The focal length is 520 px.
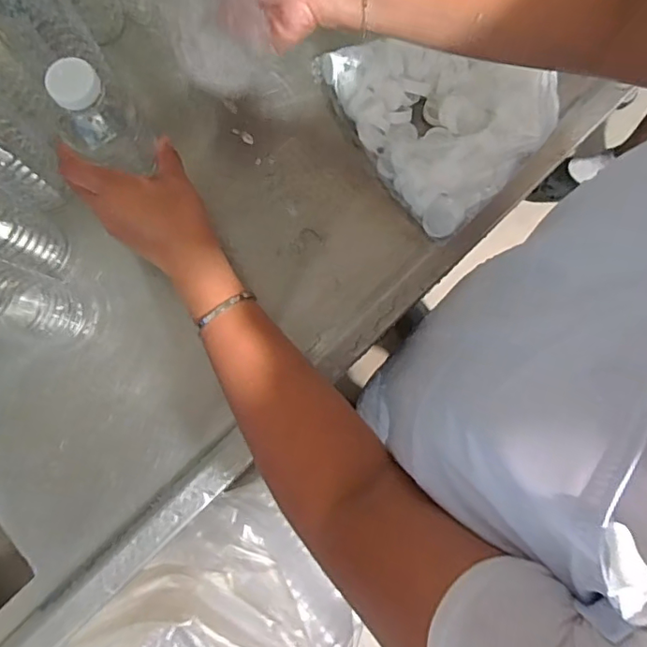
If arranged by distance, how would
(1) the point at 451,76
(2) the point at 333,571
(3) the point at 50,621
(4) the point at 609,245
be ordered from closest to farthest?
(4) the point at 609,245 < (2) the point at 333,571 < (3) the point at 50,621 < (1) the point at 451,76

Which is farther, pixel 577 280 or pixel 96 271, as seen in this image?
pixel 96 271

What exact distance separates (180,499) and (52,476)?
4.59 inches

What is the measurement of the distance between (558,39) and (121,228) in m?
0.342

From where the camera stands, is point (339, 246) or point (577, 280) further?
point (339, 246)

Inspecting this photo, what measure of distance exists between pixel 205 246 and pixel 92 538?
278 millimetres

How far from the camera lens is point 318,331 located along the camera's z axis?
49.6 centimetres

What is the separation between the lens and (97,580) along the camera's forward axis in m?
0.452

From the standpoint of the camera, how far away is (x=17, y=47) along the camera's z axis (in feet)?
1.416

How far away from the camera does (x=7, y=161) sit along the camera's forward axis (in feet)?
1.329

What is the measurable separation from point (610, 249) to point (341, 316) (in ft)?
0.891

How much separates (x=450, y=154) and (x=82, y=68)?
323 millimetres

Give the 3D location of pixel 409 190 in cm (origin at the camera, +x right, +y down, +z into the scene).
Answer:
(8.1, -12.9, 49.5)

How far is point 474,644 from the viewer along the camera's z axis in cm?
21.8

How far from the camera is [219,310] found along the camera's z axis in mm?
377

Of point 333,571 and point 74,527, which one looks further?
point 74,527

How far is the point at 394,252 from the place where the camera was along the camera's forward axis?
1.682 feet

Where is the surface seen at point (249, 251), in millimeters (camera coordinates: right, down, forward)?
(-75, -74, 510)

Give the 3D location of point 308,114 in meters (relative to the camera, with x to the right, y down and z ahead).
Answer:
(-0.017, -0.222, 0.529)

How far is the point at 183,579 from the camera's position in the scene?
0.546 meters

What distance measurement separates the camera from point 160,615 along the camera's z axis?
50.4cm

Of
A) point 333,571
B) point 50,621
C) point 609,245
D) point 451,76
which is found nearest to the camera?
point 609,245

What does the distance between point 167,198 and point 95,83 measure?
98mm
